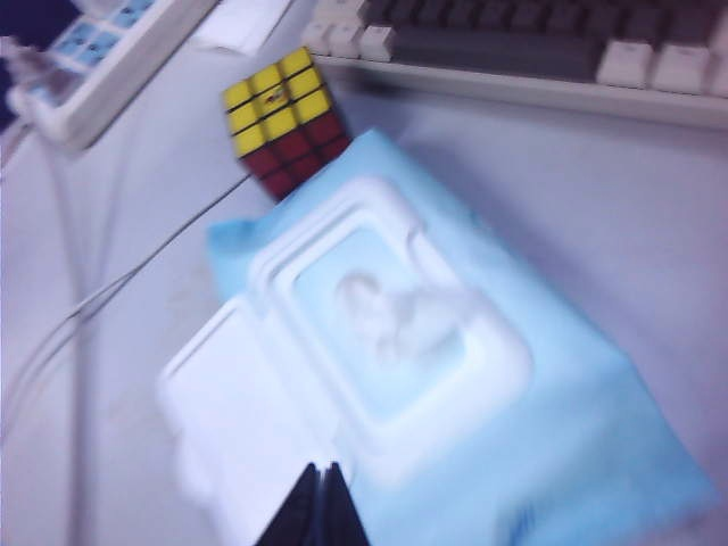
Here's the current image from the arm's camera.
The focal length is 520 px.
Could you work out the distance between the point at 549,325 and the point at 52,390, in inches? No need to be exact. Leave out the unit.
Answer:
12
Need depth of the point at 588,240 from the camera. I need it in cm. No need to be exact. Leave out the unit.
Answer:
25
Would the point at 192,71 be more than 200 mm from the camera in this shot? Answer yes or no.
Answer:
yes
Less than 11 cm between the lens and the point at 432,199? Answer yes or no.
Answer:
no
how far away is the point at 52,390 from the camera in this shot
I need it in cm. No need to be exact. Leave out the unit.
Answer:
33
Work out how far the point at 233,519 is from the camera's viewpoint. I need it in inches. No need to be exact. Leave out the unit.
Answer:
8
